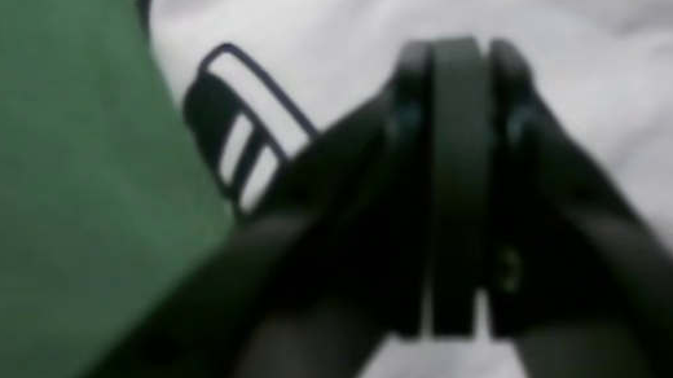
Input: What depth would a depth sensor at the camera report for point column 23, row 250 in centimetres? Answer in JSON.
Output: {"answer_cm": 19.9}
Input: Compare point column 211, row 119 with point column 166, row 233: which one is closer to the camera? Answer in JSON.
Output: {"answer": "point column 211, row 119"}
Input: Judging from the image, how far is point column 23, row 250 from point column 175, row 256 in centimetres? Answer in JSON.
Output: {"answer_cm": 4.0}
